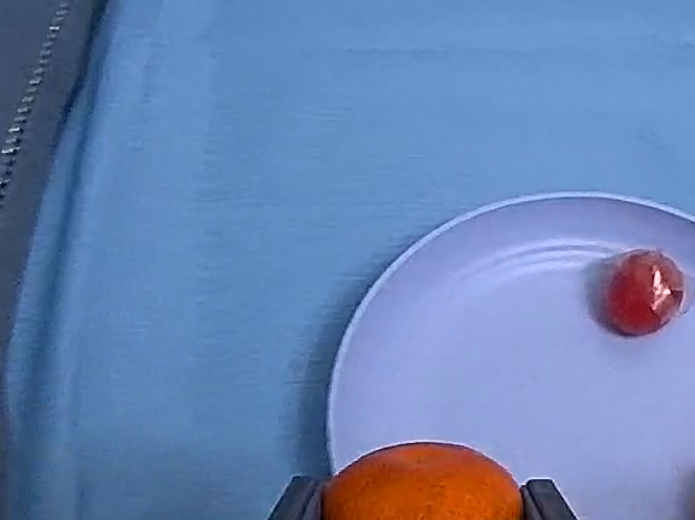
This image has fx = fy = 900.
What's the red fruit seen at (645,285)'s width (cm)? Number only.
3.1

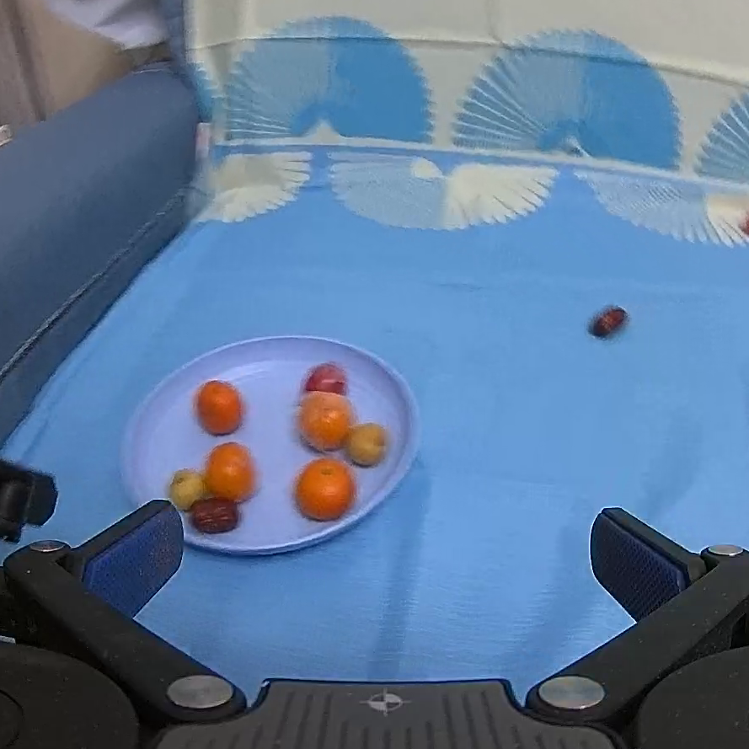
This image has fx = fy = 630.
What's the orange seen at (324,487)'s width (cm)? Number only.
3.7

